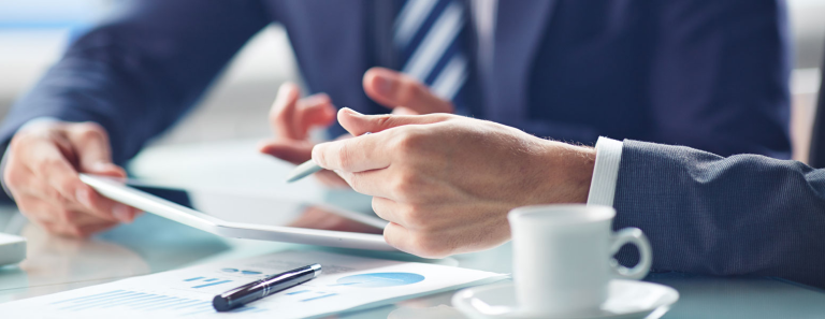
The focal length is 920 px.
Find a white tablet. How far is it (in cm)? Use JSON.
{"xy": [248, 215], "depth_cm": 71.8}
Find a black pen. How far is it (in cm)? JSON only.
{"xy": [264, 287], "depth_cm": 53.0}
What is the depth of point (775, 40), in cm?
99.8
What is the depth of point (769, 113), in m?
0.978
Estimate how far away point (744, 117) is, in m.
0.982
